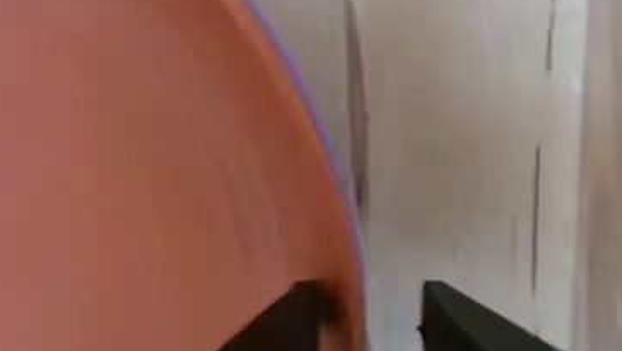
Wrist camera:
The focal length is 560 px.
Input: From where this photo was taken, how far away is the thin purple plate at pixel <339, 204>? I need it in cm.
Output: 12
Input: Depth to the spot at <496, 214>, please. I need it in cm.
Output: 13
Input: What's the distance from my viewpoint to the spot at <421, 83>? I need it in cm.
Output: 12
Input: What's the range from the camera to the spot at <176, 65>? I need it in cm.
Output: 12
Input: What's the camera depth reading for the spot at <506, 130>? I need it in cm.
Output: 12
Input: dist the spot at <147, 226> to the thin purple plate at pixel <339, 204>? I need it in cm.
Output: 5
